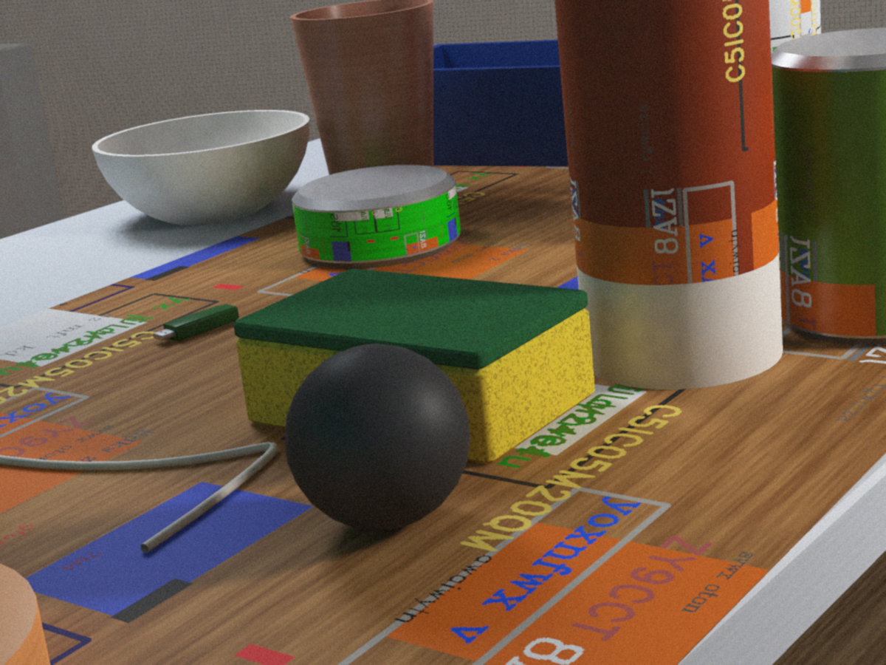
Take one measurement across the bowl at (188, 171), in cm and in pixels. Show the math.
Physical span ~ 11.4 cm
Opposite edges: (107, 181), (304, 157)
Span in pixels = sqrt((304 - 107)**2 + (181 - 157)**2) = 198 px
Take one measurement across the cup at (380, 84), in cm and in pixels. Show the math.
Physical span ~ 7.0 cm
Opposite edges: (308, 90), (433, 81)
Span in pixels = sqrt((433 - 308)**2 + (90 - 81)**2) = 125 px
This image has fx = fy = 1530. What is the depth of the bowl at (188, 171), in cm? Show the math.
Depth = focal length * physical span / span in pixels = 1530 * 11.4 / 198 = 88.1 cm
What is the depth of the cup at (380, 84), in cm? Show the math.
Depth = focal length * physical span / span in pixels = 1530 * 7.0 / 125 = 85.7 cm
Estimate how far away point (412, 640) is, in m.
0.404
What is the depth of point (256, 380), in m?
0.560
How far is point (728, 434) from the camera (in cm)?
51.3
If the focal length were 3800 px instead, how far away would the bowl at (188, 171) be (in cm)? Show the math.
Depth = focal length * physical span / span in pixels = 3800 * 11.4 / 198 = 218.8 cm
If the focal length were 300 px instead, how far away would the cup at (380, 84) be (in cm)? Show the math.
Depth = focal length * physical span / span in pixels = 300 * 7.0 / 125 = 16.8 cm
